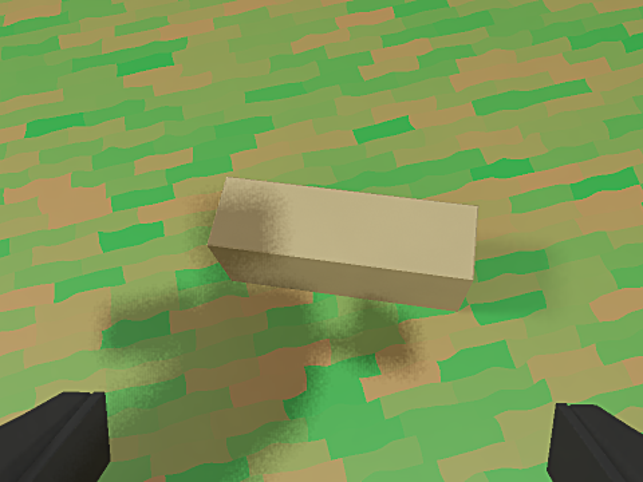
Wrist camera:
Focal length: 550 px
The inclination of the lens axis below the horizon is 66°.
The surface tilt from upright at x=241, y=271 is 0°.
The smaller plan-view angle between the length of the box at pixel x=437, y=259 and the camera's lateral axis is 10°.
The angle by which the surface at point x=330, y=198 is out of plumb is 90°.
